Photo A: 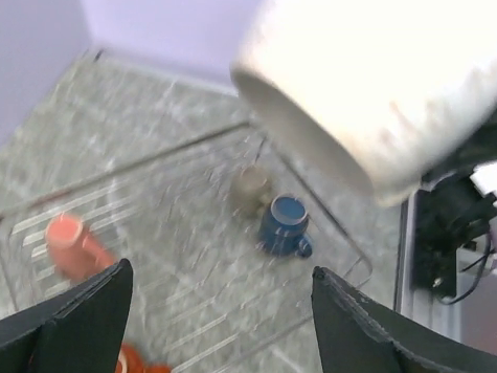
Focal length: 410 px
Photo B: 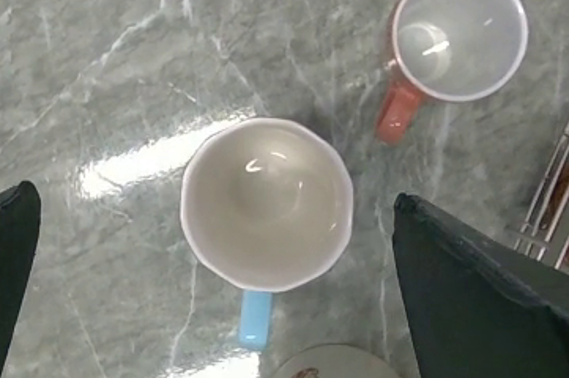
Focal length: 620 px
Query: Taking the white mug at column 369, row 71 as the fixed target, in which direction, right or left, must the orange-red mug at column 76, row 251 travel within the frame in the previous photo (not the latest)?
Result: right
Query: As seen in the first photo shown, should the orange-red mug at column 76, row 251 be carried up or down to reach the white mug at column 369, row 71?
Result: up
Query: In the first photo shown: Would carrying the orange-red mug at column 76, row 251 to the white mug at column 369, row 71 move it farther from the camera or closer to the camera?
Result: closer
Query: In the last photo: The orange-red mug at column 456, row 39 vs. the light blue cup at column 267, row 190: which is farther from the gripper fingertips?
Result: orange-red mug
